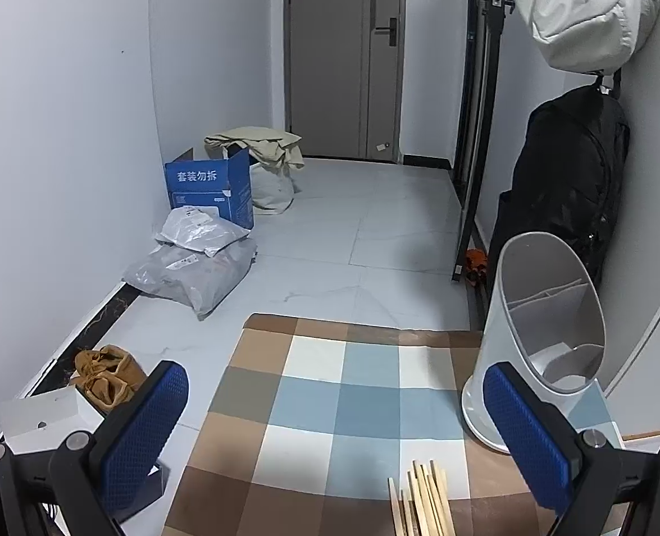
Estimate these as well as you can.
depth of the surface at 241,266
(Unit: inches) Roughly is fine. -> 47
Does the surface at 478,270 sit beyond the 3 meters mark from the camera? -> No.
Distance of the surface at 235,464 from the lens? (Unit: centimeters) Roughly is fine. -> 26
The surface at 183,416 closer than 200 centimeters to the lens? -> Yes.
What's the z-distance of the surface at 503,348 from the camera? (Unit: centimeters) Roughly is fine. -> 23
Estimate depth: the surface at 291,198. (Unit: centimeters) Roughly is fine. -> 178
